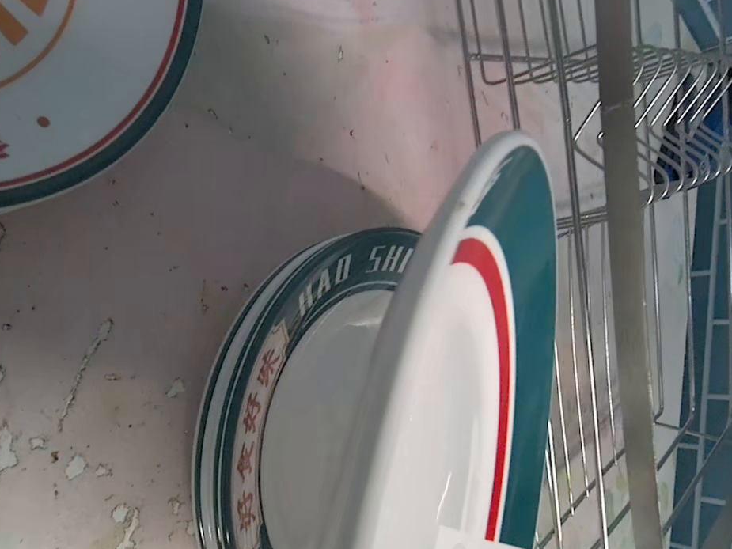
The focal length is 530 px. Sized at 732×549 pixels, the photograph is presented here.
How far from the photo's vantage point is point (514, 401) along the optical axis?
0.210m

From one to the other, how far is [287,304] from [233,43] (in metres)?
0.117

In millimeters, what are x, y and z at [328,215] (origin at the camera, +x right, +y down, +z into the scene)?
(-22, -26, 283)

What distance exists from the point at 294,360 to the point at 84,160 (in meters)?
0.114

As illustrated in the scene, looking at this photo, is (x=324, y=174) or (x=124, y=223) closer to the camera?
(x=124, y=223)

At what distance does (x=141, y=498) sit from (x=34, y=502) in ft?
0.132

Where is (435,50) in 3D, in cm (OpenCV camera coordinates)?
(3.8, -12.4, 36.0)

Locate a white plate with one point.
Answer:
(446,466)

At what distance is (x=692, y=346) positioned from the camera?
72.5cm

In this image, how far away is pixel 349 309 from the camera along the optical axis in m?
0.260

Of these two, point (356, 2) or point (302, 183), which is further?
point (356, 2)

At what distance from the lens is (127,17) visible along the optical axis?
0.176m

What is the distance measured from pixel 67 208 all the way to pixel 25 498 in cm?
9.8

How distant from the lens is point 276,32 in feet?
0.876

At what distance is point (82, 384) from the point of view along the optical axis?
0.601ft

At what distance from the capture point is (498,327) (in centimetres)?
19.2

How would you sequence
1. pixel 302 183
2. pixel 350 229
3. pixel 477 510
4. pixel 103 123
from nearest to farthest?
pixel 103 123
pixel 477 510
pixel 302 183
pixel 350 229

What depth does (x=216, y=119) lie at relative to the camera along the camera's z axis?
0.238 meters
